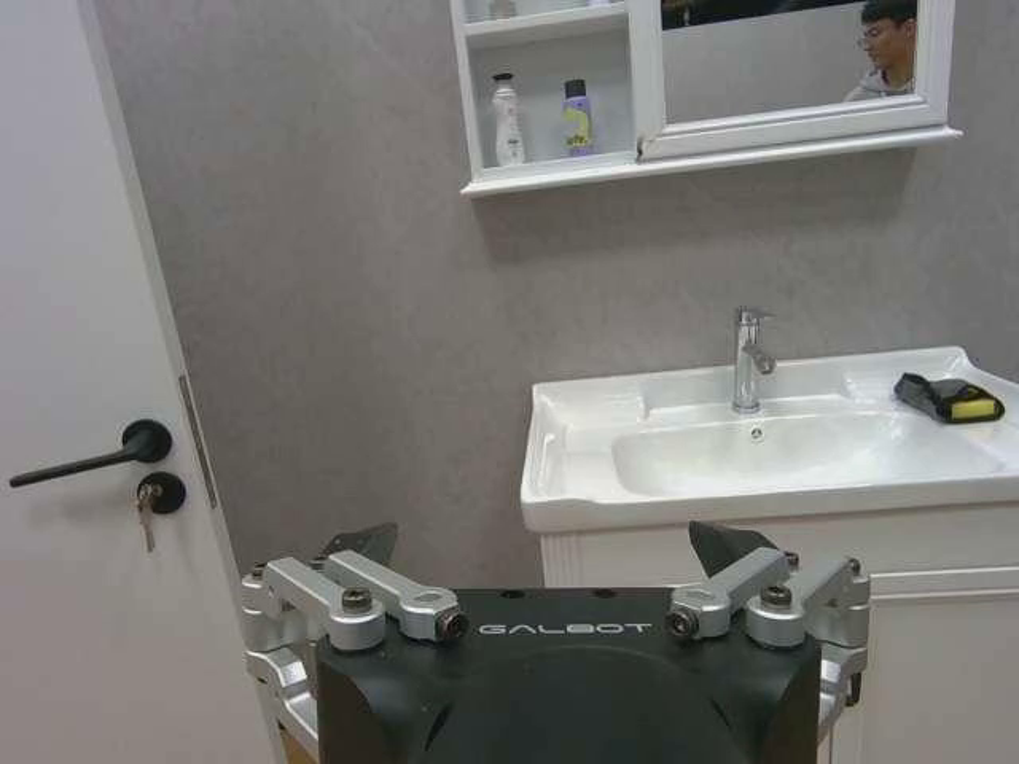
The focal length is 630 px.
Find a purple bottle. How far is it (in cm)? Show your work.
Pixel: (577, 116)
Edge pixels: (573, 80), (581, 154)
Size in pixels = sqrt((581 - 573)**2 + (154 - 80)**2) = 74 px
True size ~ 11.8 cm
Distance from the camera = focal length * true size / size in pixels = 630 * 11.8 / 74 = 100.5 cm
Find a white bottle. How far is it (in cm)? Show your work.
Pixel: (507, 120)
Edge pixels: (500, 74), (511, 164)
Size in pixels = sqrt((511 - 500)**2 + (164 - 74)**2) = 91 px
True size ~ 14.6 cm
Distance from the camera = focal length * true size / size in pixels = 630 * 14.6 / 91 = 101.1 cm
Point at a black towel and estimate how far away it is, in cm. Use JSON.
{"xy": [949, 400], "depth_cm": 98.2}
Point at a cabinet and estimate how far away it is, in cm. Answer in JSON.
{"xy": [558, 172], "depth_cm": 102.7}
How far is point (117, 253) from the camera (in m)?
0.651
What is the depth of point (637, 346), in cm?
120.5
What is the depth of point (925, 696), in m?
0.845
